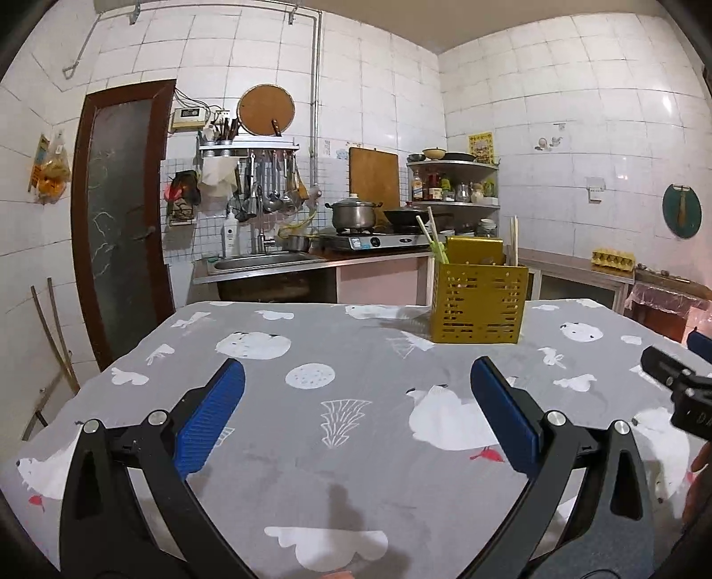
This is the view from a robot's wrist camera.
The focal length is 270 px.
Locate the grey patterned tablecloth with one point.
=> 311,445
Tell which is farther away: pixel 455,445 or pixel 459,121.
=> I'd go with pixel 459,121.
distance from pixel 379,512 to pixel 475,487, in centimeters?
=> 7.8 centimeters or so.
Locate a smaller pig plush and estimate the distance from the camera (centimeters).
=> I can't see the smaller pig plush here.
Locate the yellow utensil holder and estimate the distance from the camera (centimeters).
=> 479,303, 39.8 centimeters
